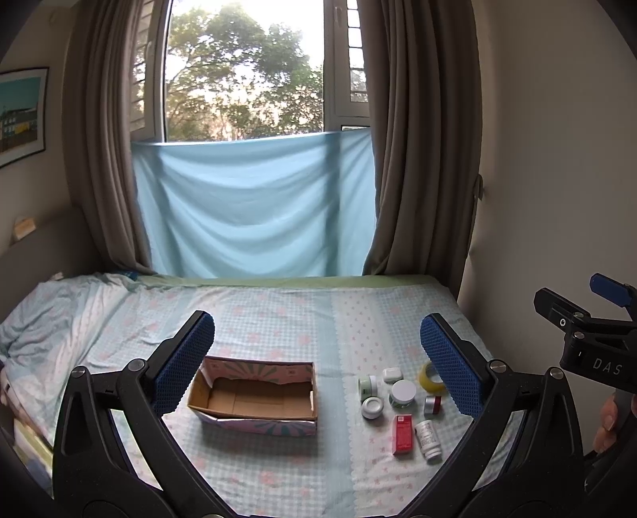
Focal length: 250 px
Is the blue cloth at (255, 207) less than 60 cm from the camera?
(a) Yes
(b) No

b

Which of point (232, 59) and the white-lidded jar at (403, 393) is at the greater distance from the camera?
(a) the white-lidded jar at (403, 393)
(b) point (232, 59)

b

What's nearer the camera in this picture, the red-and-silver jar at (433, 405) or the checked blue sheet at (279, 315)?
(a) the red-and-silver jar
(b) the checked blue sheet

a

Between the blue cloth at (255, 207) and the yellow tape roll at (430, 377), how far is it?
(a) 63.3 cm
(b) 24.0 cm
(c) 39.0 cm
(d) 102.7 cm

d

